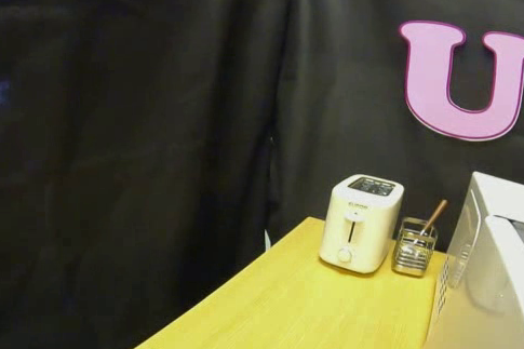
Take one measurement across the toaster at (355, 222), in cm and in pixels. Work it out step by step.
Physical size ~ 12.9 cm
Edges: (325, 216), (393, 231)
Size in the image = sqrt((393 - 325)**2 + (231 - 216)**2) = 70 px
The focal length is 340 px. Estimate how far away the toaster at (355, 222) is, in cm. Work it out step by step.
Distance from the camera = focal length * physical size / size in the image = 340 * 12.9 / 70 = 62.7 cm
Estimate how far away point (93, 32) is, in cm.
37.4
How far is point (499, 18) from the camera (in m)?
0.500
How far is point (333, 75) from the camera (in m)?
0.783
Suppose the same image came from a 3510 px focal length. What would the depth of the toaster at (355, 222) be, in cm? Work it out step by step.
Distance from the camera = focal length * physical size / size in the image = 3510 * 12.9 / 70 = 646.8 cm
